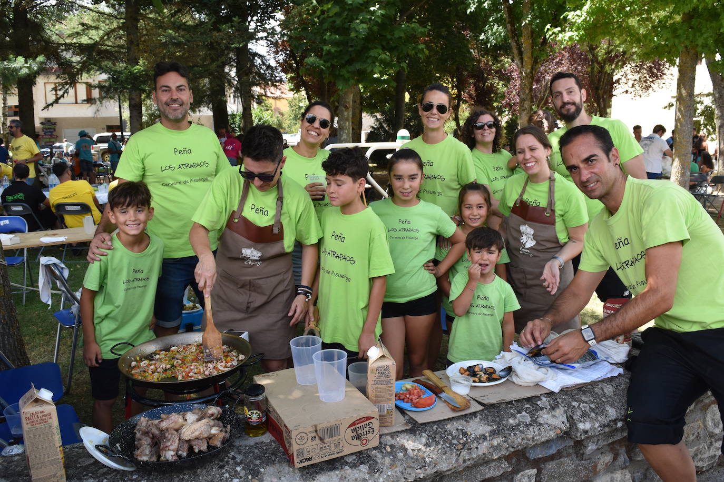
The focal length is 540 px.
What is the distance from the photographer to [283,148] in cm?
313

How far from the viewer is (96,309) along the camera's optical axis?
10.3 ft

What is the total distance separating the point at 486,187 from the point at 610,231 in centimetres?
111

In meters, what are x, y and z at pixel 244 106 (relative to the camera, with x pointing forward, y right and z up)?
(16.81, -3.66, 4.20)

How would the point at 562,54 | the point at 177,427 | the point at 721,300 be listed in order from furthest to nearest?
the point at 562,54 > the point at 721,300 > the point at 177,427

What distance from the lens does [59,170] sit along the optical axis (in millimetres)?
8250

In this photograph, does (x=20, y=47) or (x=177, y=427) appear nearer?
(x=177, y=427)

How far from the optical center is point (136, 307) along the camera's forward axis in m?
3.26

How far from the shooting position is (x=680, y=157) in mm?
11023

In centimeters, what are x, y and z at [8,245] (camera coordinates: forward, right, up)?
(548, -360, -5)

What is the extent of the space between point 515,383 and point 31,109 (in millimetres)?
20277

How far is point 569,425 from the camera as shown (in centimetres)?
262

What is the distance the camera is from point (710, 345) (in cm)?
255

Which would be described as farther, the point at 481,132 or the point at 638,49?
the point at 638,49

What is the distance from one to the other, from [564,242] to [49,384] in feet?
10.8

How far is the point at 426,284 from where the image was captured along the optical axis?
11.2 ft

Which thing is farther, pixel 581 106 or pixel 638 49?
pixel 638 49

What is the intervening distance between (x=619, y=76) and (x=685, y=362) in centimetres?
2580

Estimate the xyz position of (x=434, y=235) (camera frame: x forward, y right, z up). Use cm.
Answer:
(349, 47, 4)

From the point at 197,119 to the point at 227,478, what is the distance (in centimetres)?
4023

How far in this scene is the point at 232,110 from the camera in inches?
1623

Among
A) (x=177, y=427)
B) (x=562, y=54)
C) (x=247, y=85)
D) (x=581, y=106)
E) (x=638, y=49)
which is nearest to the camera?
(x=177, y=427)

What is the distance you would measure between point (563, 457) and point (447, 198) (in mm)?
1857
